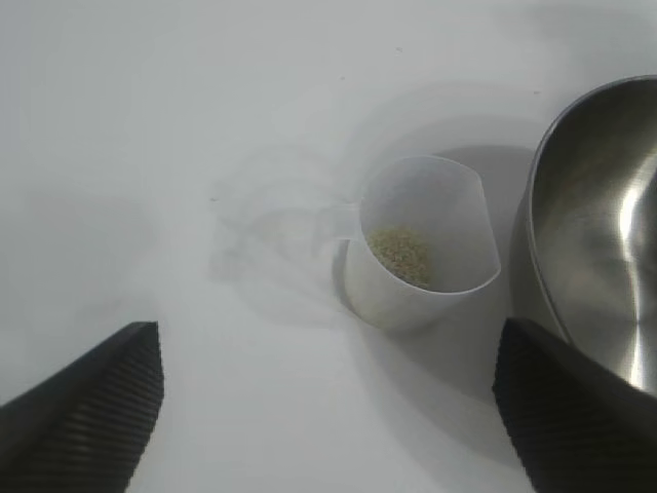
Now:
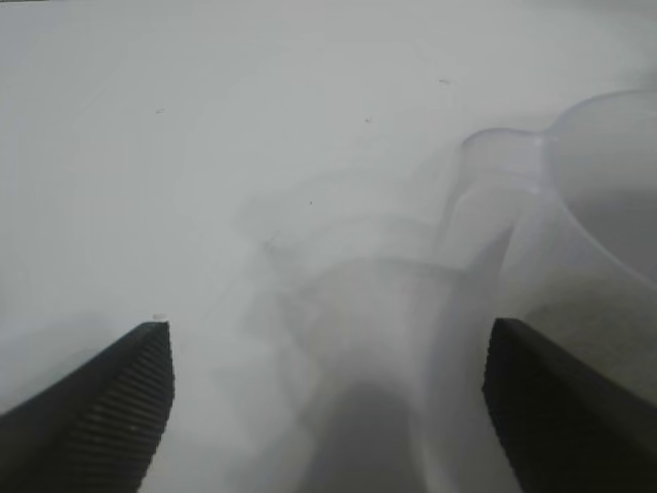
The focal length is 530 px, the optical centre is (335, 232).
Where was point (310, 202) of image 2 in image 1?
[290, 137]
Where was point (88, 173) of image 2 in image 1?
[148, 102]
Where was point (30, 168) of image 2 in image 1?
[108, 95]
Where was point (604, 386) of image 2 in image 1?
on the gripper
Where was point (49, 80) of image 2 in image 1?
[105, 17]
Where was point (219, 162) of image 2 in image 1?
[232, 102]
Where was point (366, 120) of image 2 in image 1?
[330, 77]
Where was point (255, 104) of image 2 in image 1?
[255, 54]
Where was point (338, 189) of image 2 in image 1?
[307, 129]
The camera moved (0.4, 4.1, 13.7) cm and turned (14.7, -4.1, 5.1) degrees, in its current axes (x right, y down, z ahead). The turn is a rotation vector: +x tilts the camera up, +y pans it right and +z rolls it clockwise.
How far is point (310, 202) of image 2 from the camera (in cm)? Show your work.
Same point in image 1: (290, 137)
Lens distortion: small
Corrected for the turn = (290, 137) rotated by (-14.7, 4.1, -5.1) degrees = (326, 277)
Parallax in y = 277 - 202 = 75 px
Pixels from centre = 277 - 232 = 45 px
Depth = (focal length * move down - pixels from centre * move ahead) / parallax = (530 * 4.1 - 45 * 13.7) / 75 = (2173 - 616.5) / 75 = 1556.5 / 75 = 20.8 cm
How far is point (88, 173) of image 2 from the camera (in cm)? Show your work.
Same point in image 1: (148, 102)
Lens distortion: small
Corrected for the turn = (148, 102) rotated by (-14.7, 4.1, -5.1) degrees = (189, 256)
Parallax in x = 189 - 88 = 101 px
Pixels from centre = 189 - 335 = -146 px
Depth = (focal length * move right - pixels from centre * move ahead) / parallax = (530 * 0.4 - (-146) * 13.7) / 101 = (212 - (-2000.2)) / 101 = 2212.2 / 101 = 21.9 cm
